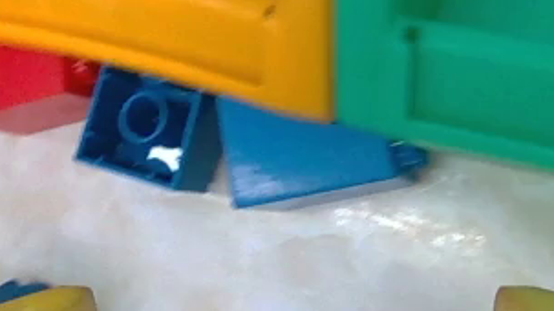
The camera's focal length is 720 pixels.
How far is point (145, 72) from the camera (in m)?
0.172
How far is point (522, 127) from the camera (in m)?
0.136
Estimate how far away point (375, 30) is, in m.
0.134
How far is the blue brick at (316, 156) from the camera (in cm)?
16.0
